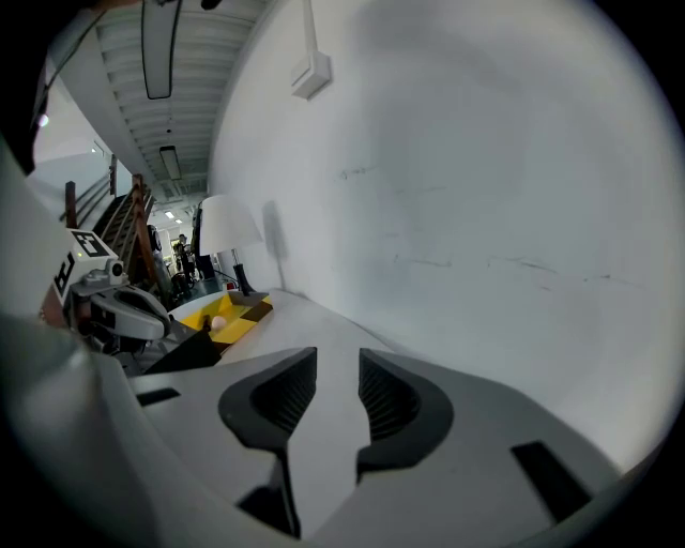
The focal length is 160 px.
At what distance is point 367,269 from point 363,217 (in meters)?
0.10

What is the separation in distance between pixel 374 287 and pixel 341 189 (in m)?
0.20

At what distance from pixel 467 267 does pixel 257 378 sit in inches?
9.40

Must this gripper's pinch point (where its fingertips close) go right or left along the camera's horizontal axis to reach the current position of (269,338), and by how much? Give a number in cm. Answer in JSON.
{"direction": "left", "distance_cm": 15.6}

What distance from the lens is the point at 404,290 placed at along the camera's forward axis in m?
0.26

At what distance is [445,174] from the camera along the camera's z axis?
16.3cm

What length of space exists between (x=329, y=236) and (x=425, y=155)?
0.787 feet

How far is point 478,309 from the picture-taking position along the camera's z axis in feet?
0.58

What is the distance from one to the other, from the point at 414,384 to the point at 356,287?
278mm

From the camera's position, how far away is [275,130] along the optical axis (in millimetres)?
391

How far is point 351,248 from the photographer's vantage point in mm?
315

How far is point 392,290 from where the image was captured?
0.897ft

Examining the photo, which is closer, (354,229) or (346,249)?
(354,229)

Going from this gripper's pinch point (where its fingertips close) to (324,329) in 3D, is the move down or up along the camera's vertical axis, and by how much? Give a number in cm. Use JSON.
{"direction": "down", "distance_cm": 8.3}

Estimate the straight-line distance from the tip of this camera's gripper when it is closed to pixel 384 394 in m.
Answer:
0.05

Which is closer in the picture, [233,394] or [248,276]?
[233,394]

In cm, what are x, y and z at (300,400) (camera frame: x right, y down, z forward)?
(-2.3, 7.6, 7.7)

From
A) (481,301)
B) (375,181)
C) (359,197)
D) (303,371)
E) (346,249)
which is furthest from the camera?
(346,249)

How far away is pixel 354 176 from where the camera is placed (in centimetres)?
26.0

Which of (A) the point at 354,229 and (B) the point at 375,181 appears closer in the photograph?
(B) the point at 375,181

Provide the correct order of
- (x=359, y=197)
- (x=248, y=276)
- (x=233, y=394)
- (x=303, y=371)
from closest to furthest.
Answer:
(x=233, y=394), (x=303, y=371), (x=359, y=197), (x=248, y=276)

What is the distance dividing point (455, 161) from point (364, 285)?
0.828 feet

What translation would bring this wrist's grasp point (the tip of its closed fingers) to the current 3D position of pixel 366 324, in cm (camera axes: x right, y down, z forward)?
(6.6, 6.8, 23.7)

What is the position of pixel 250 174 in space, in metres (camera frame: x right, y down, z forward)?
(-0.400, -0.428, 0.611)

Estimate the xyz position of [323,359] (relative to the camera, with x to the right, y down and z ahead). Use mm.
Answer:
(-30, 163, 273)

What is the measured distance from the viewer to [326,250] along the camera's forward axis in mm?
374

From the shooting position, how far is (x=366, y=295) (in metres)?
0.32
